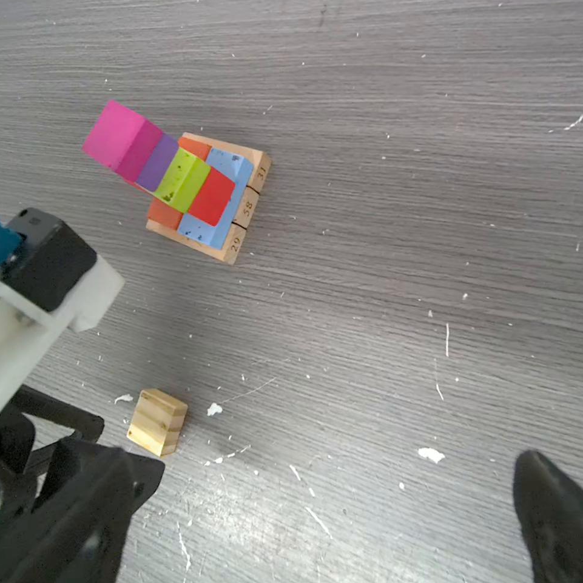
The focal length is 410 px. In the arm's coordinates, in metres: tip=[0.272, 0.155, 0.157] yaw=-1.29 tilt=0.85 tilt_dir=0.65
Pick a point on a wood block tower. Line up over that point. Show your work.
Wood block tower: at (203, 179)
Spot straight below the gripper: (420, 414)
Gap right in the image ≈ -0.104 m
Gap up in the image ≈ 0.120 m
Image right, in the arm's axes = (cos(yaw), sin(yaw)) = (cos(-1.29), sin(-1.29)) = (0.277, -0.961)
Image up, in the arm's axes = (-sin(yaw), cos(yaw)) = (0.961, 0.277)
Move = gap right × image right + gap up × image up = -0.104 × (0.277, -0.961) + 0.120 × (0.961, 0.277) = (0.087, 0.133) m
New position = tip + move = (0.272, 0.155) + (0.087, 0.133) = (0.359, 0.288) m
Distance to move = √(0.087² + 0.133²) = 0.159 m
Lined up already (within 0.02 m)? 0.159 ≥ 0.02, so no
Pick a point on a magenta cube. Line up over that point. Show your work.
Magenta cube: at (122, 138)
Spot straight below the gripper: (420, 414)
Gap right in the image ≈ -0.121 m
Gap up in the image ≈ 0.126 m
Image right, in the arm's axes = (cos(yaw), sin(yaw)) = (cos(-1.29), sin(-1.29)) = (0.277, -0.961)
Image up, in the arm's axes = (-sin(yaw), cos(yaw)) = (0.961, 0.277)
Move = gap right × image right + gap up × image up = -0.121 × (0.277, -0.961) + 0.126 × (0.961, 0.277) = (0.088, 0.151) m
New position = tip + move = (0.272, 0.155) + (0.088, 0.151) = (0.360, 0.306) m
Distance to move = √(0.088² + 0.151²) = 0.175 m
Lined up already (within 0.02 m)? 0.175 ≥ 0.02, so no
